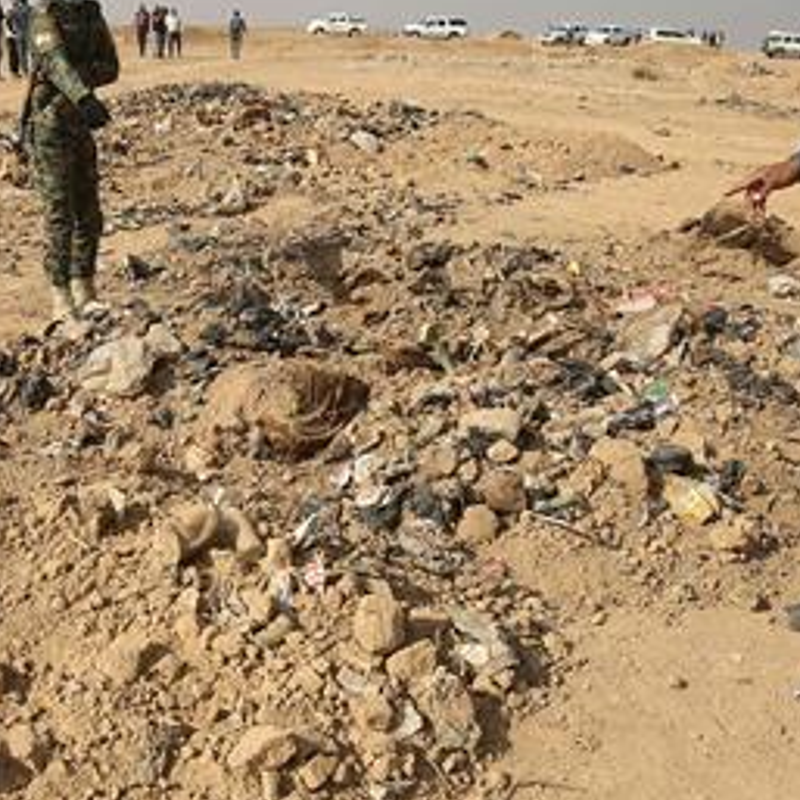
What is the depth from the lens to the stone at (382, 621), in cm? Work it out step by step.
Edges: (379, 592), (379, 657)
Physical size parallel to the image plane ≈ 15.9 cm
Size in the image = 657 - 592 = 65 px
Focal length ≈ 1090 px
Distance from the camera = focal length * physical size / size in the image = 1090 * 15.9 / 65 = 266.6 cm
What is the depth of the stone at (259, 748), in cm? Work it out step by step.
Edges: (228, 754), (299, 749)
Physical size parallel to the image plane ≈ 15.5 cm
Size in the image = sqrt((299 - 228)^2 + (754 - 749)^2) = 71 px
Distance from the camera = focal length * physical size / size in the image = 1090 * 15.5 / 71 = 238.0 cm
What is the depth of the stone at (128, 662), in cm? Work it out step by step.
Edges: (147, 635), (108, 681)
Physical size parallel to the image plane ≈ 14.5 cm
Size in the image = sqrt((147 - 108)^2 + (681 - 635)^2) = 60 px
Distance from the camera = focal length * physical size / size in the image = 1090 * 14.5 / 60 = 263.4 cm
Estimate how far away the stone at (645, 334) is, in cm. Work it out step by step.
Edges: (615, 343), (685, 314)
Physical size parallel to the image plane ≈ 32.7 cm
Size in the image = sqrt((685 - 615)^2 + (343 - 314)^2) = 76 px
Distance from the camera = focal length * physical size / size in the image = 1090 * 32.7 / 76 = 469.0 cm
